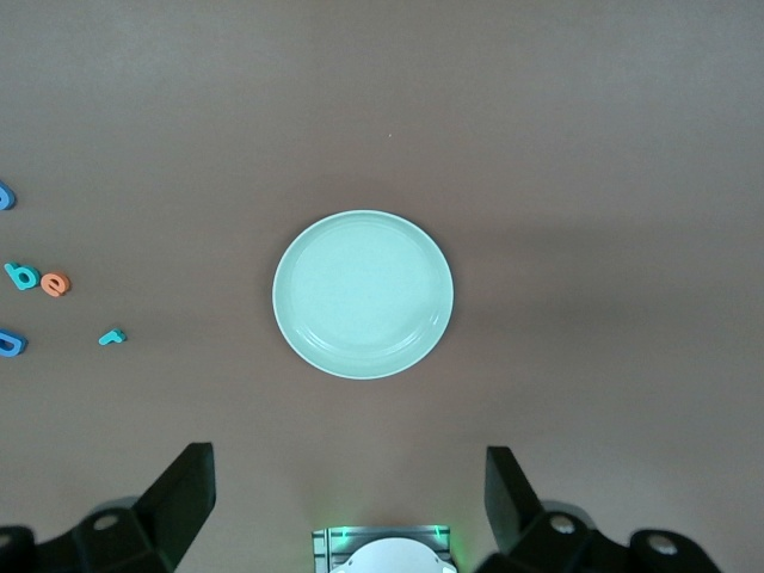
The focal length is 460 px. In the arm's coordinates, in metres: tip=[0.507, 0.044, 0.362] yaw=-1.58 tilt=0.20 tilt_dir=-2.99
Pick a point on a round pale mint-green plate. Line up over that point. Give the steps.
Round pale mint-green plate: pixel (362, 283)
Spot straight below the gripper: (360, 241)
Offset right in the picture ~ 0.000 m
Offset up in the picture ~ -0.049 m
Picture right, in the arm's axes = (cos(yaw), sin(yaw)) = (cos(-1.58), sin(-1.58)) = (-0.009, -1.000)
Picture up, in the arm's axes = (-sin(yaw), cos(yaw)) = (1.000, -0.009)
Move = offset right * picture right + offset up * picture up = 0.000 * (-0.009, -1.000) + (-0.049) * (1.000, -0.009) = (-0.049, 0.000) m
Goal = tip + move = (0.507, 0.044) + (-0.049, 0.000) = (0.458, 0.044) m
Distance to move = sqrt((-0.049)**2 + 0.000**2) = 0.049 m
Already lined up (within 0.02 m)? 0.049 >= 0.02, so no
